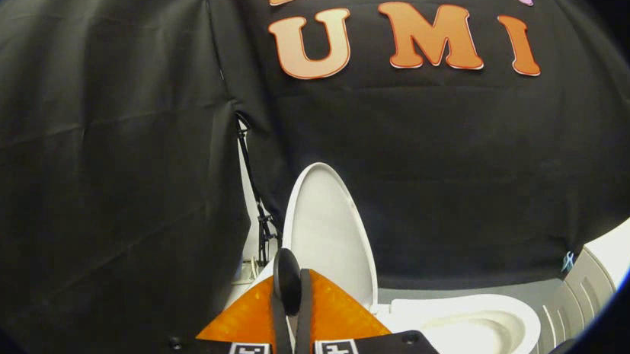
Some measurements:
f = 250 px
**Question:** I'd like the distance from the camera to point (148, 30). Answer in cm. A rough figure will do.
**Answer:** 55 cm.

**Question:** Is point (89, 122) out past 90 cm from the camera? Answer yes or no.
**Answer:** No.

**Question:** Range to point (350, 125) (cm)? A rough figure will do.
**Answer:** 95 cm.

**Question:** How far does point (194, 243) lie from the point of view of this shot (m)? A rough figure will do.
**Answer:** 0.84 m.

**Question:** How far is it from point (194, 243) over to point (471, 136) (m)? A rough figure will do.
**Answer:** 1.16 m.

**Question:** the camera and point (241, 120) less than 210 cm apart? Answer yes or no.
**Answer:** Yes.

